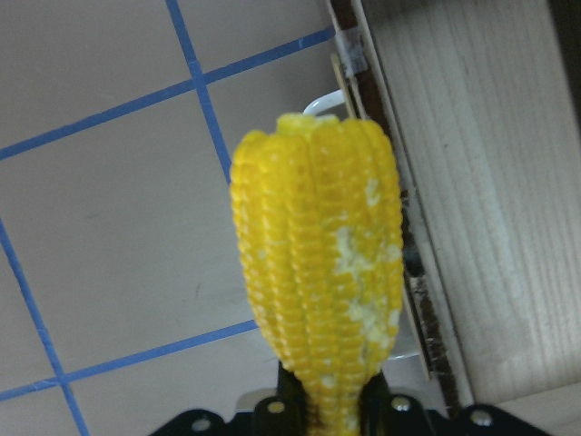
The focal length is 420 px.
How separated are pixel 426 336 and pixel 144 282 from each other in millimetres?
297

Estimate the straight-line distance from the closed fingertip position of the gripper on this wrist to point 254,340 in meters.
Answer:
0.28

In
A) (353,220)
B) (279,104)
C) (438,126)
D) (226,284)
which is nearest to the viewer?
(353,220)

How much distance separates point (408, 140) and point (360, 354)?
0.18 m

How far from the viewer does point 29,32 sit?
392mm

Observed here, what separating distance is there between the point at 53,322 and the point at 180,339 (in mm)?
134

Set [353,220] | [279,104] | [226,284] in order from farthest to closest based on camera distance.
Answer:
1. [226,284]
2. [279,104]
3. [353,220]

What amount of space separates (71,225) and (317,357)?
376 mm

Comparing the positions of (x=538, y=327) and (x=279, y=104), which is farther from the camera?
(x=279, y=104)

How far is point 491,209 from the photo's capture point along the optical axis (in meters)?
0.28

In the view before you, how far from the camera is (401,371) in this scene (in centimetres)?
42.7

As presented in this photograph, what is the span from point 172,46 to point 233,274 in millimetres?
223

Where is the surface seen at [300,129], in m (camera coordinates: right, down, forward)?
(0.002, -0.026, 0.121)

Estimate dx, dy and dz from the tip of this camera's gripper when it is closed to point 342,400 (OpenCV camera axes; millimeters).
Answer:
(2, -4, -36)

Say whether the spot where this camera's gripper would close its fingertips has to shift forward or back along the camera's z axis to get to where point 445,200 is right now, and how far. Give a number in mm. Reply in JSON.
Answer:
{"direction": "forward", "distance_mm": 121}

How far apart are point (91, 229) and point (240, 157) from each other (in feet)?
1.15

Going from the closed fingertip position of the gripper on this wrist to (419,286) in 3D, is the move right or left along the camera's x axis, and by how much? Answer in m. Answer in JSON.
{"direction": "right", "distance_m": 0.053}

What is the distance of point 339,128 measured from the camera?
119 millimetres

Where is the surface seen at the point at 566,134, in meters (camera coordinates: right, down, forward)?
(0.177, -0.055, 0.271)

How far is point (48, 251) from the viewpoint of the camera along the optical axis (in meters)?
0.42

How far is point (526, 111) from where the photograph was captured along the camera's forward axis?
0.887 ft

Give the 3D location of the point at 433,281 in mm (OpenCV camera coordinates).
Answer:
(75, 33, 224)

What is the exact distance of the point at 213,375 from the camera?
1.434 feet

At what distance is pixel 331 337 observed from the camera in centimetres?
12.1

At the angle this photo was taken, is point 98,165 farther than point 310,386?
Yes

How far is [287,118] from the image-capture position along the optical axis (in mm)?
126

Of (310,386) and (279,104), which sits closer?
(310,386)
